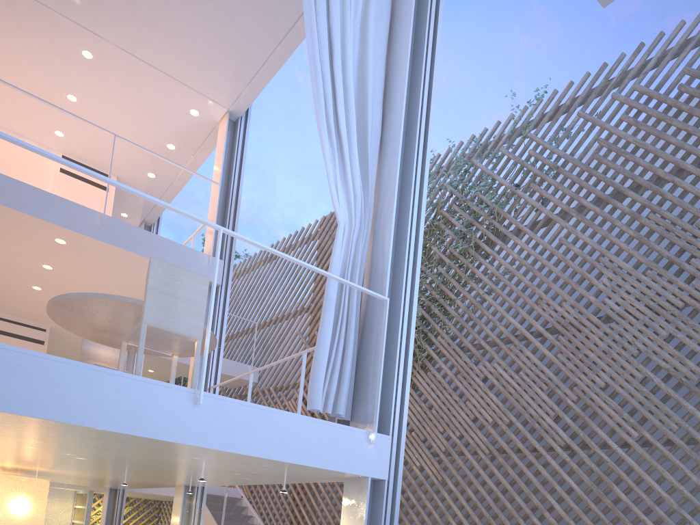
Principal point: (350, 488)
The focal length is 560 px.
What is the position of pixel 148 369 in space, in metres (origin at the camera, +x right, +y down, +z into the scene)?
(-2.13, -1.26, 5.96)

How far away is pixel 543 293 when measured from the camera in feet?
11.9

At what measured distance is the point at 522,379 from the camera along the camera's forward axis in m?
3.69

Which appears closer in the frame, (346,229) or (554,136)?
(346,229)

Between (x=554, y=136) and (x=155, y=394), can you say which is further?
(x=554, y=136)

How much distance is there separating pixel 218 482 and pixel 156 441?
55.2 inches

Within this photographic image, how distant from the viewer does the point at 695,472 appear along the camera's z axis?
2.92 m

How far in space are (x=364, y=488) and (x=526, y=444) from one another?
346cm

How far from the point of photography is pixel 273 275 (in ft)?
20.3

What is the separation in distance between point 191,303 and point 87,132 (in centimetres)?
334

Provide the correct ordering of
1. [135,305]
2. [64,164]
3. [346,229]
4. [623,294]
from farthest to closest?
[623,294] → [346,229] → [135,305] → [64,164]

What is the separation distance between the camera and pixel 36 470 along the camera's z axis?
11.5 ft

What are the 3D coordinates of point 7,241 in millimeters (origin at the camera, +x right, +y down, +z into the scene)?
(-2039, -1472, 3352)

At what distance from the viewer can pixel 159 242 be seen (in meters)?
3.44

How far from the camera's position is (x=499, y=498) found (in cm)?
375

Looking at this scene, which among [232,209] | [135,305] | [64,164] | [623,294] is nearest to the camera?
[64,164]

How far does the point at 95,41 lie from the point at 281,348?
9.62 feet

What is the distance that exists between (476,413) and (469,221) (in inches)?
58.5

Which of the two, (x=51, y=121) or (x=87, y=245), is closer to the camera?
(x=87, y=245)

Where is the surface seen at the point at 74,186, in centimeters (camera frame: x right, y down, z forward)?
(-215, -236, 438)

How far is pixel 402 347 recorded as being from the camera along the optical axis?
2130 millimetres

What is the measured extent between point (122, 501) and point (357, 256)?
12.3 ft

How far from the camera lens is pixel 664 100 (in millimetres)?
3222
